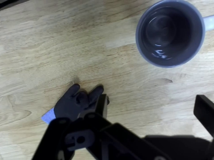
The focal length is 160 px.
distance camera the bare table located at <33, 57>
Answer: about 15.8 inches
how far away is the point at <170, 114> from the camera in this shot
Answer: about 14.6 inches
How far away from the viewer does the point at <207, 95> sit?
Answer: about 13.2 inches
I'm trying to tell which is farther from the camera, the point at <194, 99> or the point at <47, 119>.
Answer: the point at <47, 119>
Looking at this photo, what's the depth of the point at <28, 11>?
Answer: about 14.4 inches
Camera distance of the point at <160, 124>?
Answer: about 15.2 inches
So how far away from us is the point at <129, 90> in this picture?
Answer: about 14.7 inches
